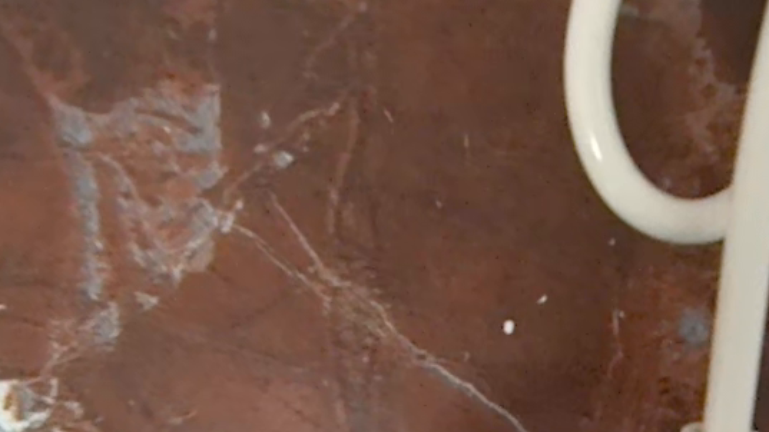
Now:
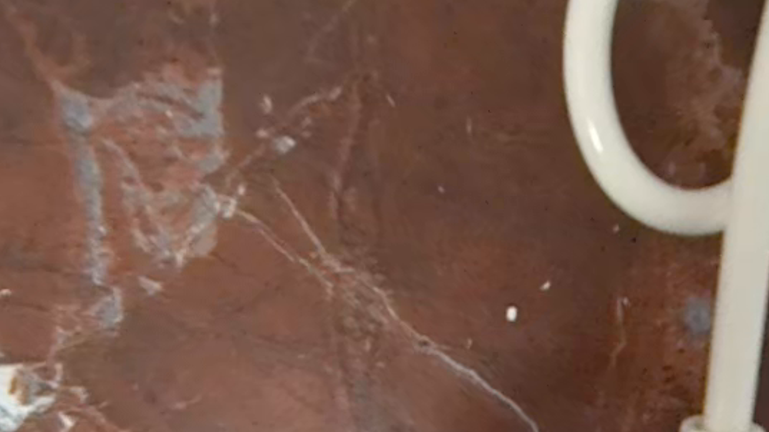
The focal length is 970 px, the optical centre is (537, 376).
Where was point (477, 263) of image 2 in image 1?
[474, 277]
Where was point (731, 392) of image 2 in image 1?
[729, 399]
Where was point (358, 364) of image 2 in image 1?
[355, 377]
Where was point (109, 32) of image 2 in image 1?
[107, 48]
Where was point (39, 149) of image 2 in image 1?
[35, 164]
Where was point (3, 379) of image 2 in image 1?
out of view
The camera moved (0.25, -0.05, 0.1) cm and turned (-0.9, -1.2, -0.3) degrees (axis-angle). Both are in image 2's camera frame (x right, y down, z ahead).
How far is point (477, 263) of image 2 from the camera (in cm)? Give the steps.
In image 1: (474, 277)
Lens distortion: small, but non-square pixels can throw off triangulation
Depth ≈ 14.1 cm
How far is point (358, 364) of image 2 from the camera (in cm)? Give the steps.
In image 1: (355, 377)
Lens distortion: small
Without the rotation = (355, 377) rotated by (0.9, 1.2, 0.3) degrees = (376, 361)
Disparity in x = 376 - 358 = 18 px
Pixels from centre = 376 - 537 = -161 px
Depth = (focal length · move right - pixels from centre · move ahead) / disparity = (970 · 0.25 - (-161) · 0.1) / 18 = (242.5 - (-16.1)) / 18 = 258.6 / 18 = 14.4 cm
